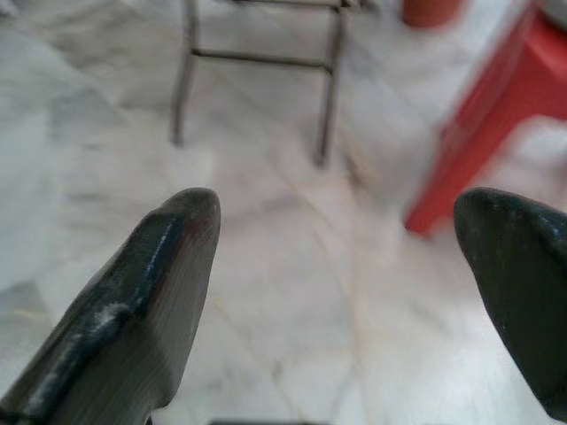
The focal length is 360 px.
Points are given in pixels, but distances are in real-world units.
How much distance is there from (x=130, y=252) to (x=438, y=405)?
763 mm

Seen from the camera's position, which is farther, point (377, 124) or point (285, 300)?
point (377, 124)

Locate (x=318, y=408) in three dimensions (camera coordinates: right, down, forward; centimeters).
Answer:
(7.7, 37.8, 67.5)

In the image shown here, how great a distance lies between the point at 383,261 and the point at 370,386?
0.860ft

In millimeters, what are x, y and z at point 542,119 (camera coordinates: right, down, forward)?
(341, -114, 458)

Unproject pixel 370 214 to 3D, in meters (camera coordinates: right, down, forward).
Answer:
(0.223, 0.017, 0.864)

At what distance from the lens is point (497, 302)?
0.271 ft

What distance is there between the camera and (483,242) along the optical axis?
88 mm

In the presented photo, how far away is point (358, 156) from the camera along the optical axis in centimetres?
93.1

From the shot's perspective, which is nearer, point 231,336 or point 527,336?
point 527,336

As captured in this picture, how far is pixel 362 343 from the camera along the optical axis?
28.79 inches

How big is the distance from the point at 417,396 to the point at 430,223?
0.343 meters

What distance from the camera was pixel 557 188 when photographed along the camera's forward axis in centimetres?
84.0

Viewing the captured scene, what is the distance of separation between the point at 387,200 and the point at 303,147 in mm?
261

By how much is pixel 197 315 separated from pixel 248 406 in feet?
2.312

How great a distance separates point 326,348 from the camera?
733mm

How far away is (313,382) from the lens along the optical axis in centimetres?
70.0

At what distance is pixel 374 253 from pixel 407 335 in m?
0.186

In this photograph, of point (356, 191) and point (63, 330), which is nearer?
point (63, 330)

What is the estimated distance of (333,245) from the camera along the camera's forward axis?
84.0 centimetres

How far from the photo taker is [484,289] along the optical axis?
0.291 feet

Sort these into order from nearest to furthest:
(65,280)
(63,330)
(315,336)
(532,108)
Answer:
(63,330) < (532,108) < (315,336) < (65,280)

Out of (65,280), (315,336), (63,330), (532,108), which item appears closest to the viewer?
(63,330)
